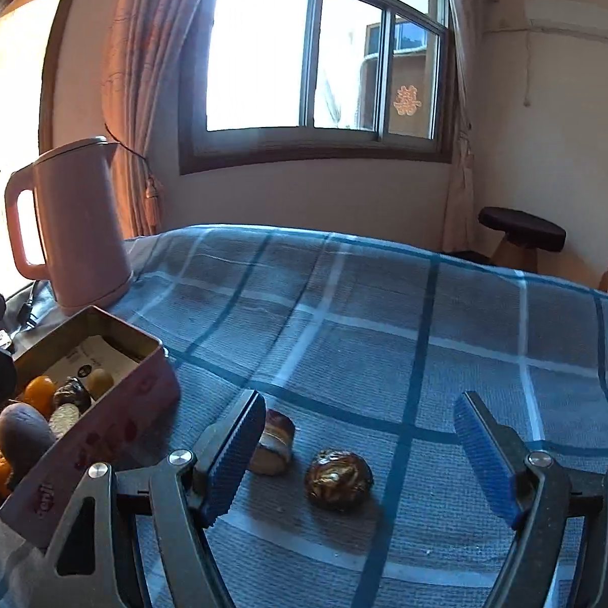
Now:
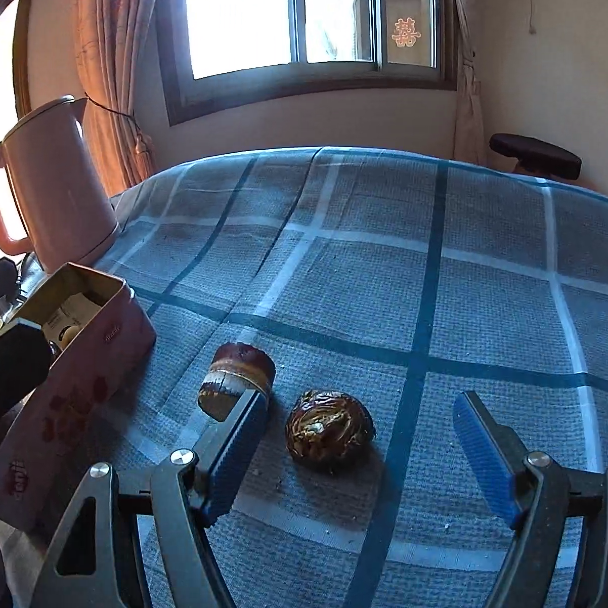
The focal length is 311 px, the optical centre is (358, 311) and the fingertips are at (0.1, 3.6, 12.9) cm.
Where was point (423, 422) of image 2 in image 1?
[410, 476]
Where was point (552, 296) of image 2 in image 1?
[520, 377]
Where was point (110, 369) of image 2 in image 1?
[141, 415]
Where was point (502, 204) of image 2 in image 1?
[483, 297]
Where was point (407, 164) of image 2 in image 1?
[404, 258]
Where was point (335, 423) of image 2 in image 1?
[346, 474]
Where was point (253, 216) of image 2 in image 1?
[267, 293]
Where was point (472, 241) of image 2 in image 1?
[455, 330]
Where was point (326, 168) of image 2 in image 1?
[333, 256]
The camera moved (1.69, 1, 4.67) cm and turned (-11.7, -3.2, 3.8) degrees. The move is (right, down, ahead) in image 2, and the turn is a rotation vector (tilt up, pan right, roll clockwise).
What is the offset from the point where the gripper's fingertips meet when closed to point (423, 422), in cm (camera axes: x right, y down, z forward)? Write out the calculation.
In image 1: (410, 476)
Lens distortion: too large to triangulate
Estimated depth ~ 14.4 cm
Right of the camera ~ 3.2 cm
Down from the camera ~ 5.5 cm
Offset = (right, down, depth) - fingertips = (3.2, 5.5, 14.4) - (0.1, 3.6, 12.9) = (3.1, 1.9, 1.5) cm
Between the fingers? no
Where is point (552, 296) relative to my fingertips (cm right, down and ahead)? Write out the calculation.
In image 1: (520, 377)
Lens distortion: too large to triangulate
Estimated depth ~ 20.5 cm
Right of the camera ~ 14.9 cm
Down from the camera ~ -1.2 cm
Offset = (right, down, depth) - fingertips = (14.9, -1.2, 20.5) - (0.1, 3.6, 12.9) = (14.8, -4.8, 7.6) cm
Between the fingers? no
